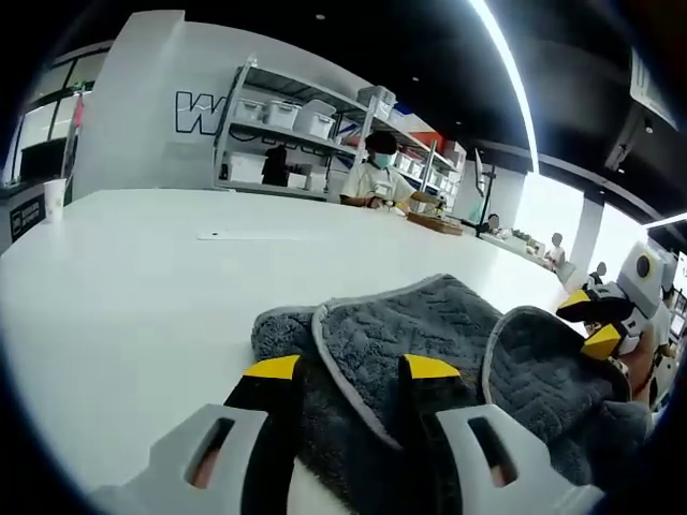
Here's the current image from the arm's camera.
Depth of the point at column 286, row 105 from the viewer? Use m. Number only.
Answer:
1.668
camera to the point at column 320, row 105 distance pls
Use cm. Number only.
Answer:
186.5
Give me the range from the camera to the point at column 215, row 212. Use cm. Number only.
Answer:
45.3
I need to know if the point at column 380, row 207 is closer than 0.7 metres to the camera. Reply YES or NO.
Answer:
NO
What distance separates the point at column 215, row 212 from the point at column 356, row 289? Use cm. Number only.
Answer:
39.1
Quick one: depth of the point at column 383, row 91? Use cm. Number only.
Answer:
225.9
